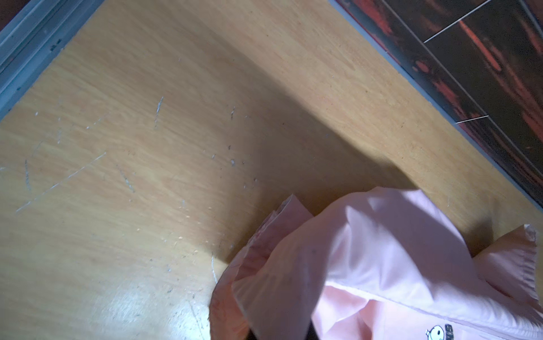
### From the camera's point of view, is the spot at (x=120, y=272) or the spot at (x=284, y=15) farther away? Answer in JSON.
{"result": "spot at (x=284, y=15)"}

### Need to know how much deeper the spot at (x=193, y=19) is than the spot at (x=91, y=82). [centimeters] Answer in JSON.
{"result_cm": 4.2}

### Which of these is closer to the viewer: the spot at (x=76, y=309) or the spot at (x=333, y=171)? Answer in JSON.
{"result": "spot at (x=76, y=309)"}

### Report the depth value at the spot at (x=95, y=299). [centimeters] Answer in JSON.
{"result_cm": 19.2}

### What's the spatial distance between the spot at (x=120, y=272) and the spot at (x=333, y=171)? [centimeters] Answer in JSON.
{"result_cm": 29.3}

